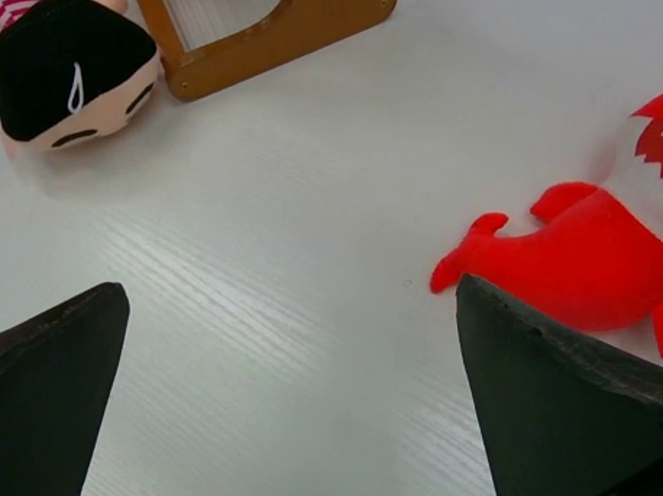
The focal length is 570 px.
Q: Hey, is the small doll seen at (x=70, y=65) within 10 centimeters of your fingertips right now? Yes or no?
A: no
